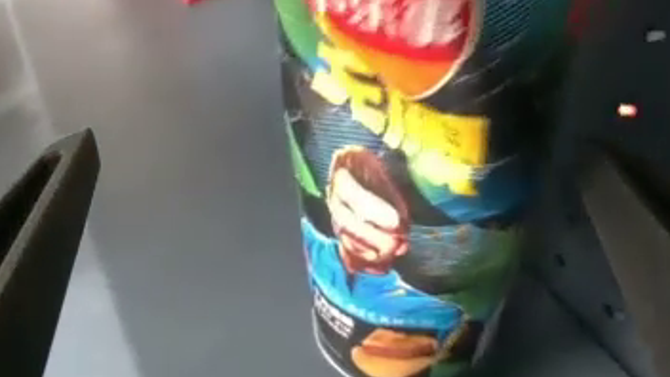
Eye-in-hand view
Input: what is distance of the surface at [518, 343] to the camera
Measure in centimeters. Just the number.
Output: 25.6
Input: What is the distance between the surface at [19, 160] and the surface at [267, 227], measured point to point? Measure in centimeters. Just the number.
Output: 14.6
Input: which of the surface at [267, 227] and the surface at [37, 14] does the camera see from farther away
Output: surface at [37, 14]
